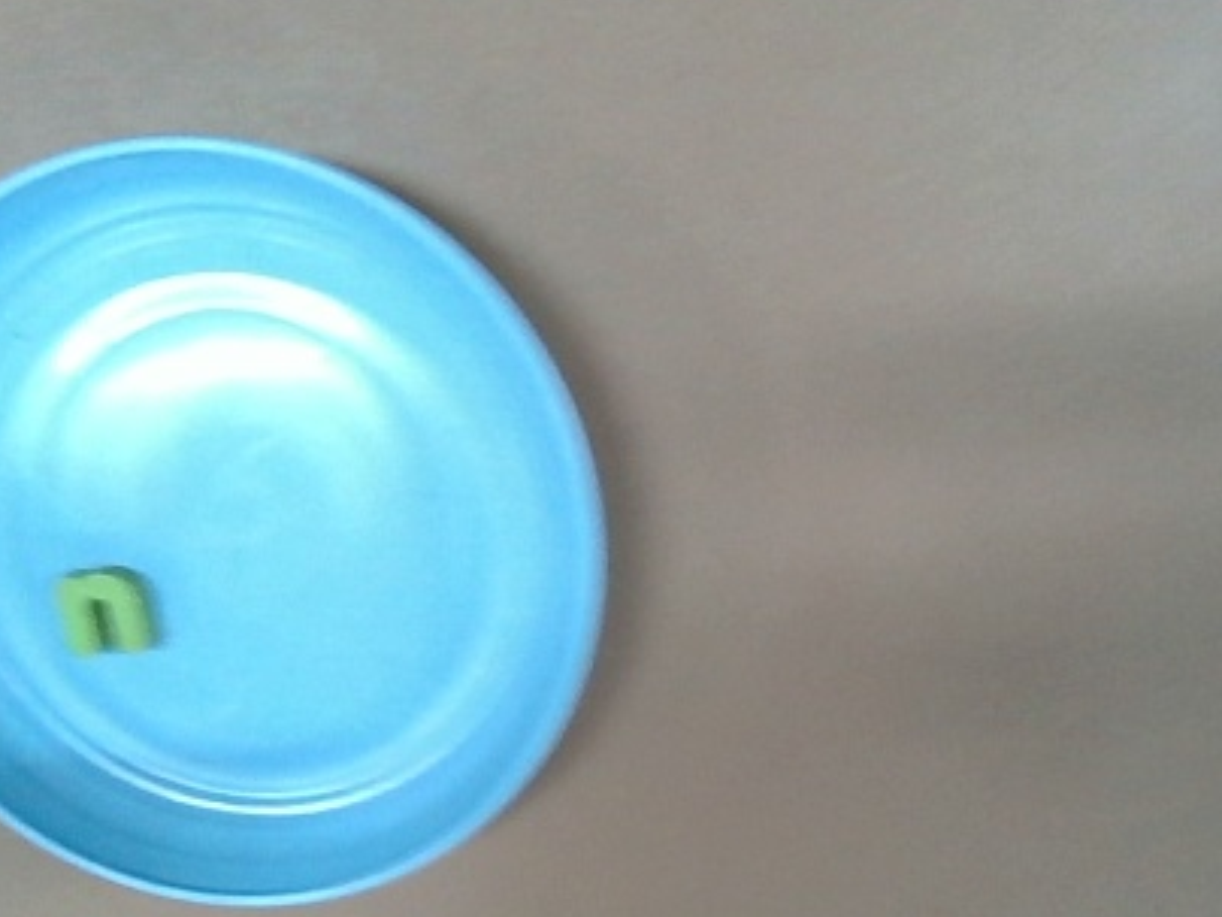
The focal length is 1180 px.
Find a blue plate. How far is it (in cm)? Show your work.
Location: (216, 509)
Endpoints: (216, 143), (216, 900)
Size in the image = 900 - 143 = 757 px
Physical size: about 19.7 cm
Distance from the camera = focal length * physical size / size in the image = 1180 * 19.7 / 757 = 30.7 cm
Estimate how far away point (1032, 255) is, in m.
0.29
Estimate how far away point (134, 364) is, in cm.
30.6
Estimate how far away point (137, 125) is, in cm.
29.7
